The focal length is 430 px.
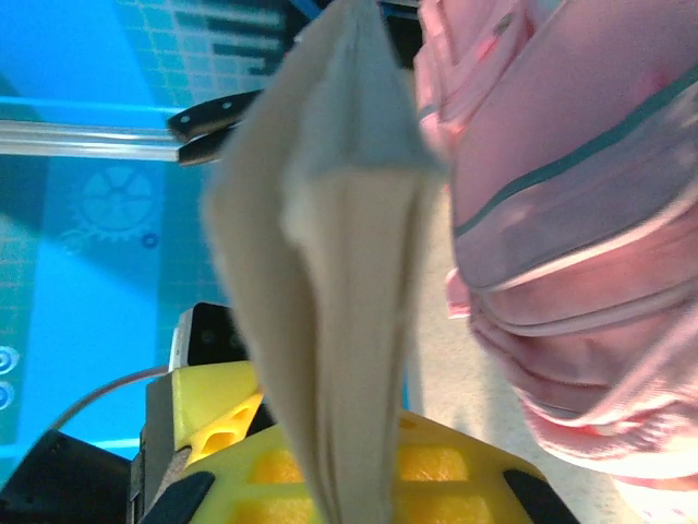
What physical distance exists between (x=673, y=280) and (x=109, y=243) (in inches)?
30.16

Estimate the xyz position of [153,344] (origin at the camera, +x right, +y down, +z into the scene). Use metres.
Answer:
(-0.324, 0.128, 0.697)

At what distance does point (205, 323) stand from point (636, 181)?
0.755ft

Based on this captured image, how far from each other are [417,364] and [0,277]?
666mm

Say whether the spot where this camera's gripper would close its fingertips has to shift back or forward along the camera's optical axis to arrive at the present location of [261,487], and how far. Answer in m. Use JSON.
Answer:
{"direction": "back", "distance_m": 0.034}

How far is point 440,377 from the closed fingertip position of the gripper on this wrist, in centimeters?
49.0

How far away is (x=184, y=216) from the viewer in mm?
752

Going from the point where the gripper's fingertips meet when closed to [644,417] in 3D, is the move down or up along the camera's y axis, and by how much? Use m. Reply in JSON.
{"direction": "down", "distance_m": 0.028}

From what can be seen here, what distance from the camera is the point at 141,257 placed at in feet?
2.373

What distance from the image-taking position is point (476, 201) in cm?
33.0

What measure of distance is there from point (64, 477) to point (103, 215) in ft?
1.951

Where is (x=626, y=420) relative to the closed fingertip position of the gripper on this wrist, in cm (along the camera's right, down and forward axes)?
(11.9, 3.3, 9.2)

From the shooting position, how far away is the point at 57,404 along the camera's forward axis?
63.9 centimetres

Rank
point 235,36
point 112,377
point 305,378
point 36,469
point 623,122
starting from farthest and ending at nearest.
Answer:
point 112,377
point 235,36
point 36,469
point 623,122
point 305,378

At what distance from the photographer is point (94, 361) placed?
2.193 feet

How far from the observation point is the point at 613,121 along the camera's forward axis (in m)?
0.193

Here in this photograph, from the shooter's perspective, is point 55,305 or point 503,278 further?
point 55,305

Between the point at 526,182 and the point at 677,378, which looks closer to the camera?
the point at 677,378

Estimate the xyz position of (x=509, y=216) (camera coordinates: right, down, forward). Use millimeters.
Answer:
(99, -31, 264)

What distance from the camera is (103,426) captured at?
2.127ft

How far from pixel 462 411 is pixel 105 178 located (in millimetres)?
686

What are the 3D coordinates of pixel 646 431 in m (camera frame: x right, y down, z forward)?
(0.122, 0.068, 0.174)

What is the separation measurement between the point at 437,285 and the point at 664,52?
0.415 metres

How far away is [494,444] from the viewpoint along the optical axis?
1.364ft

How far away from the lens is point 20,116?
684 millimetres

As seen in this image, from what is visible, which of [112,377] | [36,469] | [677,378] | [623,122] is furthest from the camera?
[112,377]

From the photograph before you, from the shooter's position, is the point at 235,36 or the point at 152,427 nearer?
the point at 152,427
